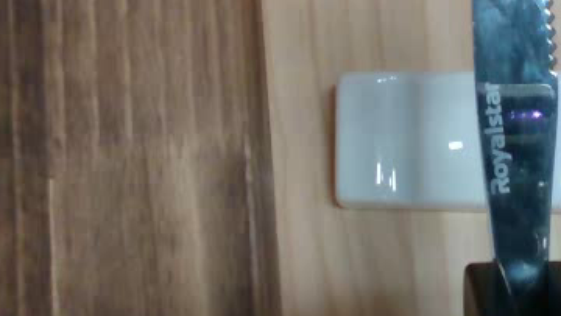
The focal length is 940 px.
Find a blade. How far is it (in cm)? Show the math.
Location: (511, 69)
Edges: (474, 71), (553, 67)
Apparent size = √((553 − 474)² + (71 − 67)²) = 79 px
True size ≈ 1.5 cm
Depth = focal length × true size / apparent size = 940 × 1.5 / 79 = 17.8 cm
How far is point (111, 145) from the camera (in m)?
0.220
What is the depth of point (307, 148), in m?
0.322
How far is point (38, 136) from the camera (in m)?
0.224
